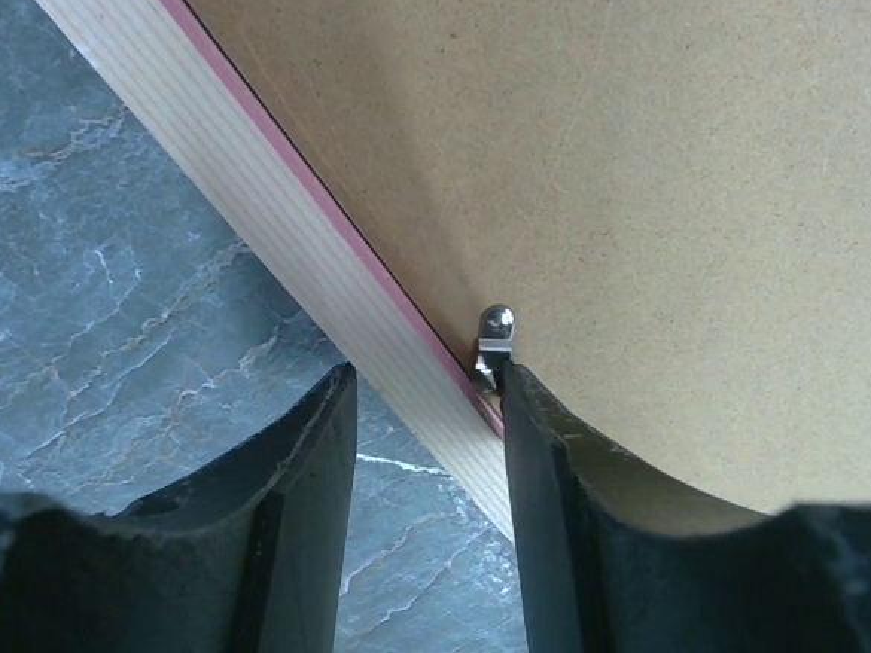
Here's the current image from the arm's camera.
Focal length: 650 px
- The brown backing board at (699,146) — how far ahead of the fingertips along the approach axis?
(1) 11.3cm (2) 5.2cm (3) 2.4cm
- 3
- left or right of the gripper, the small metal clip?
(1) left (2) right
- 2
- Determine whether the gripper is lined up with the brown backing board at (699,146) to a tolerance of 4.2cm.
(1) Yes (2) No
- 2
